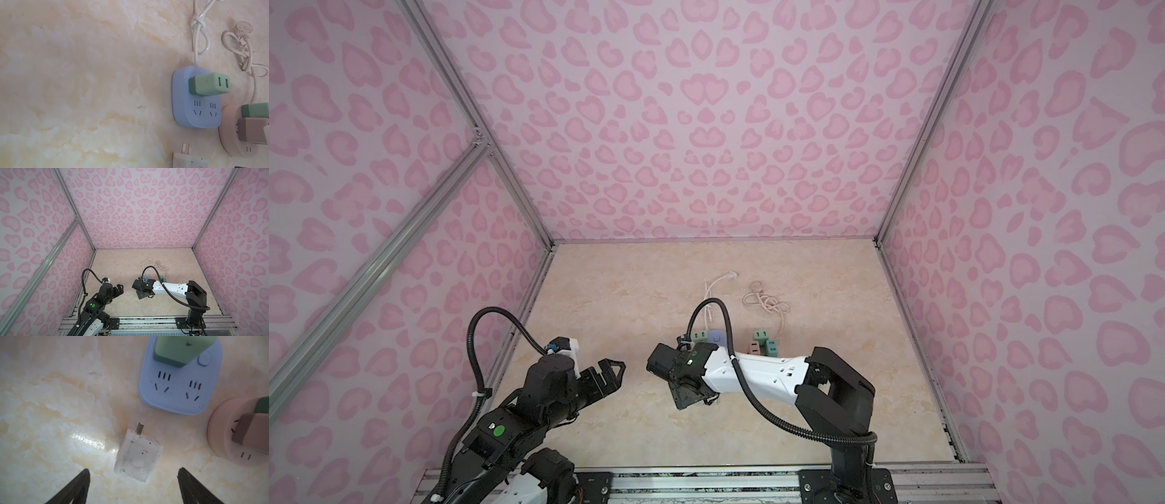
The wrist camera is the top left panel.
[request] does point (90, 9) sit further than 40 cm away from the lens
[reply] Nope
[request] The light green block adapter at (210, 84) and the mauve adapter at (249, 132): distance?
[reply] Somewhere around 15.4 cm.
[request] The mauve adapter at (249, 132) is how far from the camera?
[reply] Somewhere near 36.3 cm.
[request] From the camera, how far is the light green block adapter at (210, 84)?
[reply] 28.0 cm from the camera.
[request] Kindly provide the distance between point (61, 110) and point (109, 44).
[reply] approx 11.5 cm
